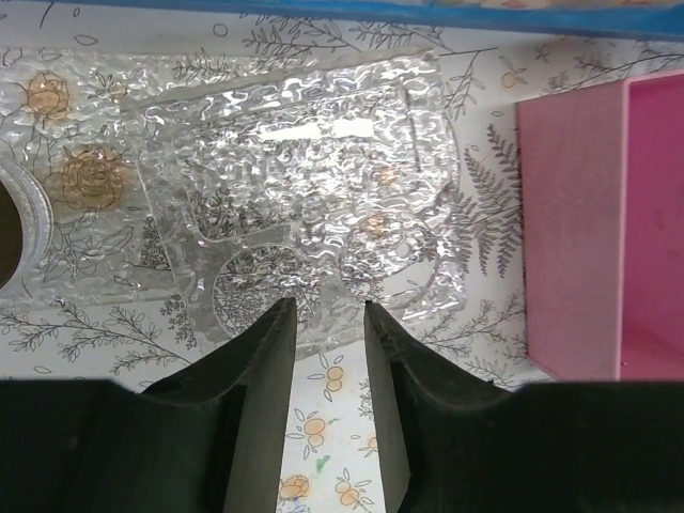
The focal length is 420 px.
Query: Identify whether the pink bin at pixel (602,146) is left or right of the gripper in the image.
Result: Going by the photo, right.
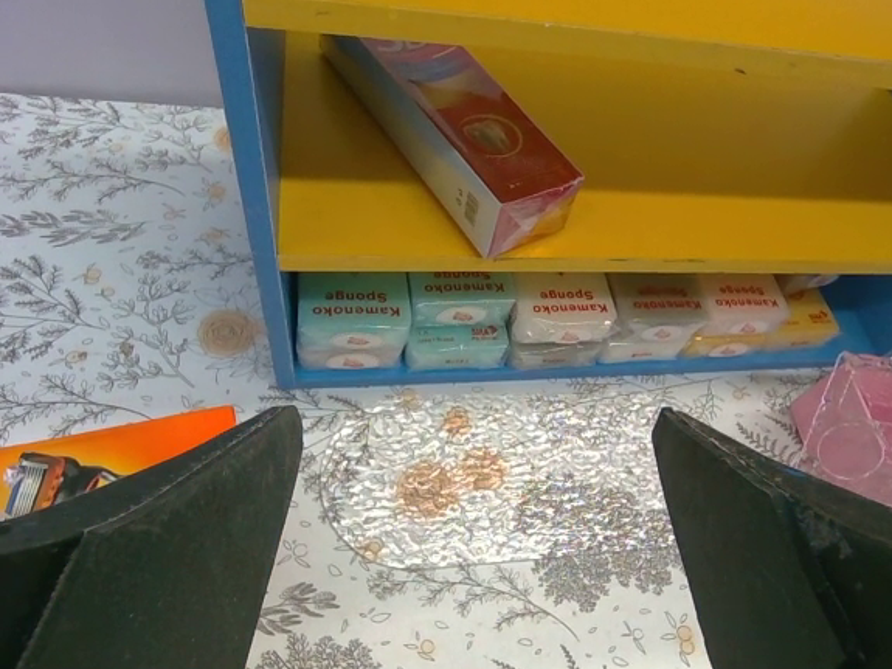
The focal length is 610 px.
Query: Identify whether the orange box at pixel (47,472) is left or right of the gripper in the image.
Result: Going by the photo, left.
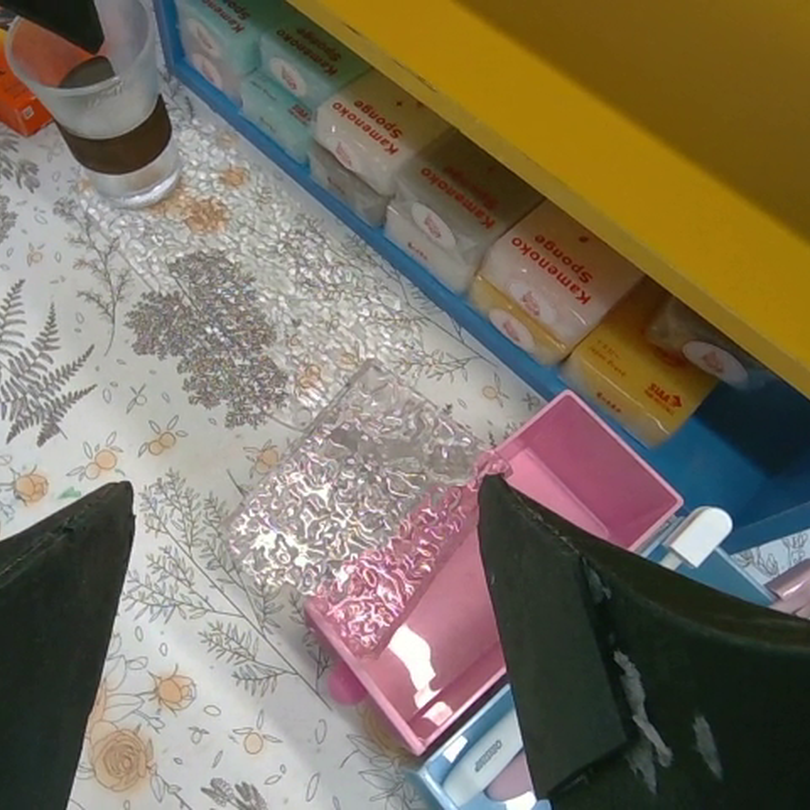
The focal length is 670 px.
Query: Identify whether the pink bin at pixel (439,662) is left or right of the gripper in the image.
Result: Going by the photo, right.
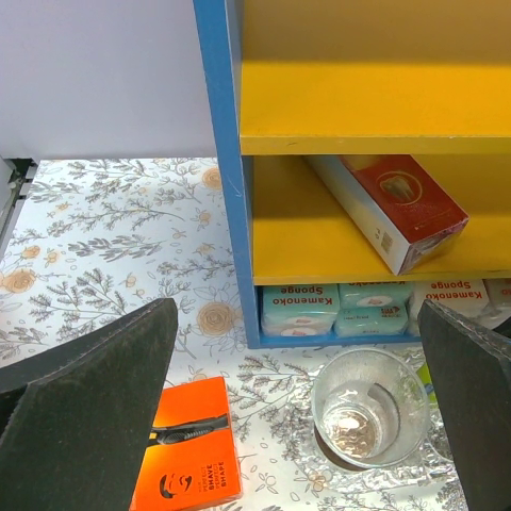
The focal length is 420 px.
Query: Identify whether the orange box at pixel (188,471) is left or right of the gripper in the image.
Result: Going by the photo, left.
